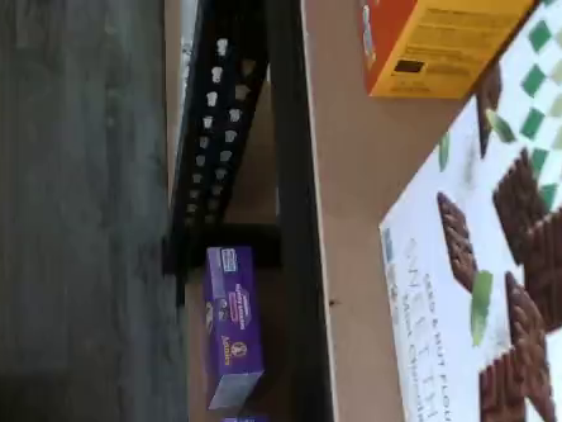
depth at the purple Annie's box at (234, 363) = 76.8 cm
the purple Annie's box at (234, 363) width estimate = 5.6 cm
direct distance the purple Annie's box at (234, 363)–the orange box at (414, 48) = 48.3 cm
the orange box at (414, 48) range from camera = 33.2 cm
